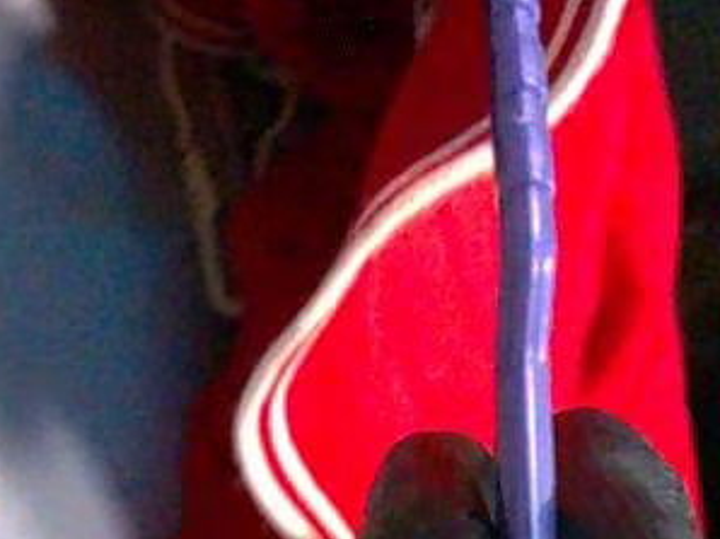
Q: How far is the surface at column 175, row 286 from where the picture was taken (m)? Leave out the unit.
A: 0.201
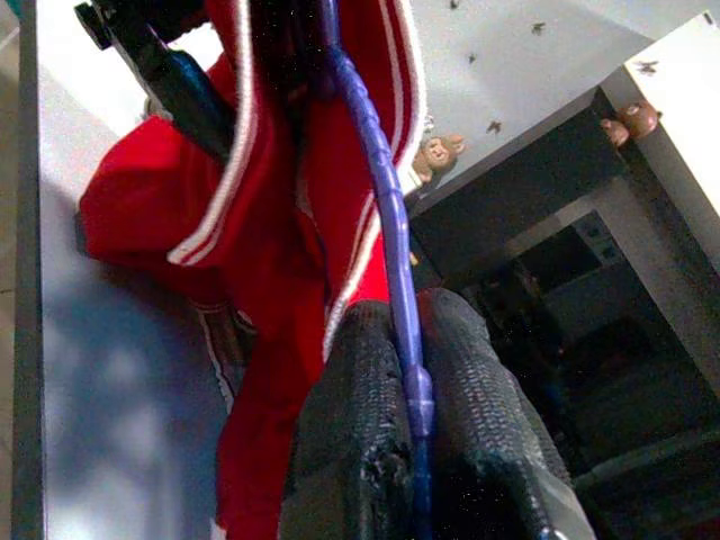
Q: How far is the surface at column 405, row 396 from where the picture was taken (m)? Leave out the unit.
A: 0.066
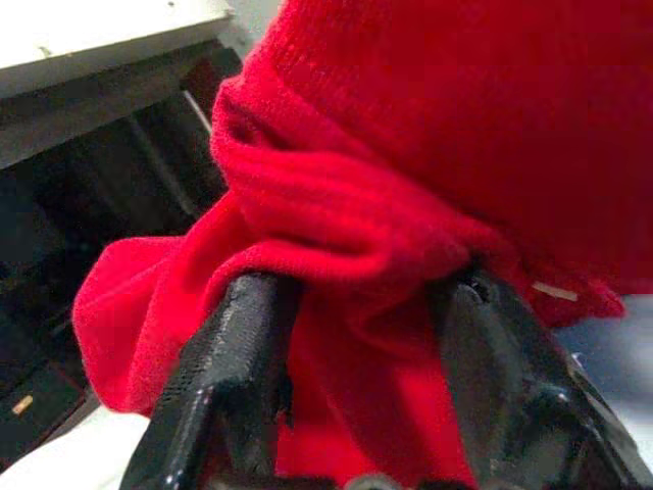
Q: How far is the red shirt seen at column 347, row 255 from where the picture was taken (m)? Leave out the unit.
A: 0.075
